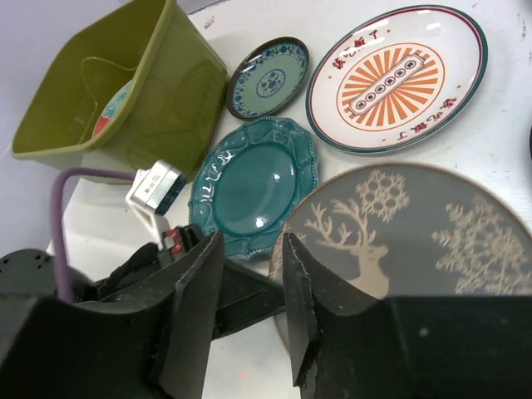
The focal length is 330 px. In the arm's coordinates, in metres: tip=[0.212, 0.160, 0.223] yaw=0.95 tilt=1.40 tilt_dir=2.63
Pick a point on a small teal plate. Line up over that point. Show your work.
Small teal plate: at (259, 172)
Spot straight below the gripper: (382, 308)
Error right in the image: about -0.133 m
Error up in the image: about 0.189 m
Image right, in the arm's axes = (cos(yaw), sin(yaw)) = (cos(0.95), sin(0.95)) = (0.582, 0.813)
Image up, in the arm's axes = (-sin(yaw), cos(yaw)) = (-0.813, 0.582)
Move = error right * image right + error up * image up = -0.133 * (0.582, 0.813) + 0.189 * (-0.813, 0.582) = (-0.231, 0.002) m
Goal = tip + move = (0.212, 0.160) + (-0.231, 0.002) = (-0.019, 0.162) m
Length of the move = sqrt((-0.231)^2 + 0.002^2) = 0.231 m
Already lined up (within 0.02 m)? 0.231 >= 0.02, so no
